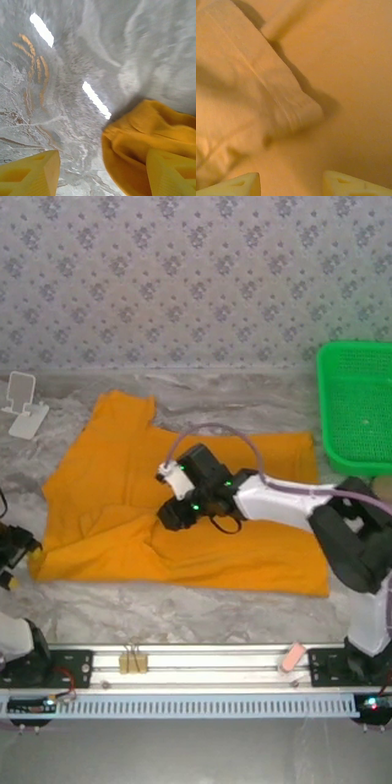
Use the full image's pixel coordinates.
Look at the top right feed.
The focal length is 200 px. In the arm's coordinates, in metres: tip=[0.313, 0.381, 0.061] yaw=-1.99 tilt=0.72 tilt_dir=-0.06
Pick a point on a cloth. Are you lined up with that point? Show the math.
Cloth: at (371, 58)
Going straight down, the gripper lands at: (307, 174)
Offset right in the picture ≈ 0.044 m
Offset up in the picture ≈ 0.070 m
Picture right, in the arm's axes = (cos(yaw), sin(yaw)) = (cos(-1.99), sin(-1.99)) = (-0.407, -0.913)
Picture up, in the arm's axes = (-sin(yaw), cos(yaw)) = (0.913, -0.407)
Move = offset right · picture right + offset up · picture up = 0.044 · (-0.407, -0.913) + 0.070 · (0.913, -0.407) = (0.046, -0.069) m
Goal = tip + move = (0.313, 0.381) + (0.046, -0.069) = (0.359, 0.312) m
Distance to move = √(0.046² + (-0.069)²) = 0.083 m
Lined up (within 0.02 m)? 0.083 ≥ 0.02, so no
